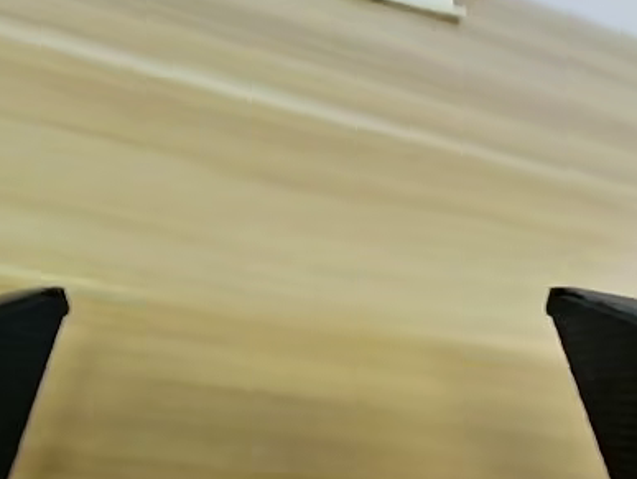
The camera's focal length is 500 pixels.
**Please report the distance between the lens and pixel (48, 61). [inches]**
It's roughly 7.6 in from the lens.

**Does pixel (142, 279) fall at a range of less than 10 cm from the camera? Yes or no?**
No.

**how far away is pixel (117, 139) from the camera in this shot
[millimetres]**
Around 174 mm.

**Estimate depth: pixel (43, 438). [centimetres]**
Pixel (43, 438) sits about 9.5 cm away.

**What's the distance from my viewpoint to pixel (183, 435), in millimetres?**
I'd estimate 106 mm.

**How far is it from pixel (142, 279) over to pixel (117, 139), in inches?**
I'd say 2.6 in.

